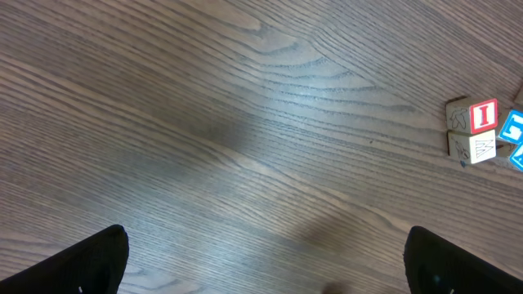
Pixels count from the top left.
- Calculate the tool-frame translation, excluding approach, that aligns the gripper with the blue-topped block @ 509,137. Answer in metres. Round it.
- right: 0.26 m; down: 0.04 m
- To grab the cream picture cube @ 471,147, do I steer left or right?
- right
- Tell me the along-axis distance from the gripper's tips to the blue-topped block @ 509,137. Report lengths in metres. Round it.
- 0.18 m
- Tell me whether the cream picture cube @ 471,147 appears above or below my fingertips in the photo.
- above
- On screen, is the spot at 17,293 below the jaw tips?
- yes
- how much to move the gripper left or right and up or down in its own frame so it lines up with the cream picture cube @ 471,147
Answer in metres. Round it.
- right: 0.22 m; down: 0.05 m
